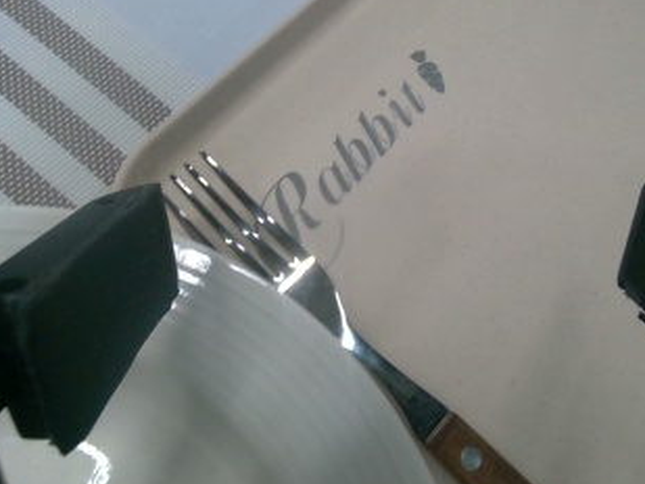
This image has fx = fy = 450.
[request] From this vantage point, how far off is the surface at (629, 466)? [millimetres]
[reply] 130 millimetres
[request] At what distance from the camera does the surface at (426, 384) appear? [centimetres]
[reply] 13.6 centimetres
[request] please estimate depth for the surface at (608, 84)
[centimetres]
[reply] 16.9 centimetres
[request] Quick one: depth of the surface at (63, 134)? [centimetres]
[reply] 16.3 centimetres
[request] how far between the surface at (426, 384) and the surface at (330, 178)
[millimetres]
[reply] 75 millimetres
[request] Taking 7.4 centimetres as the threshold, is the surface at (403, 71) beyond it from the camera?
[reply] Yep
